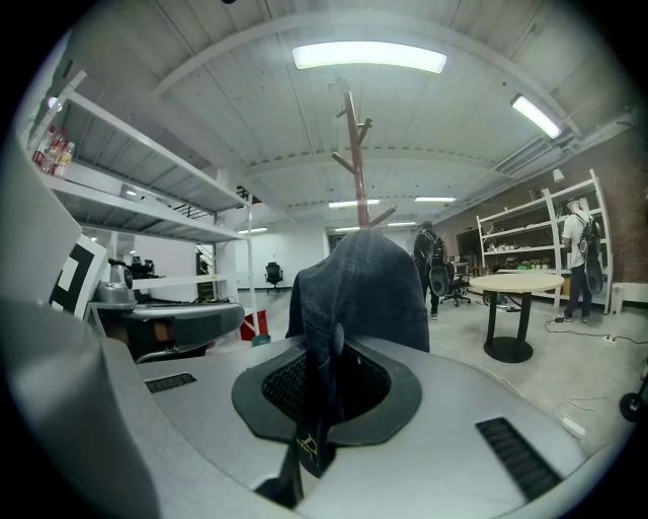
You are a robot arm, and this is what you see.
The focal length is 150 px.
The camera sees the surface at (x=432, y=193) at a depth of 3.47 metres.
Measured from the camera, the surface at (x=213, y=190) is 1.17 metres away.
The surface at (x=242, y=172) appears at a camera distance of 2.18 metres.
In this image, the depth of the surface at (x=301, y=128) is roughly 1.67 metres.
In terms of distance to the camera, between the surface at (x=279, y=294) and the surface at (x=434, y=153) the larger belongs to the surface at (x=279, y=294).
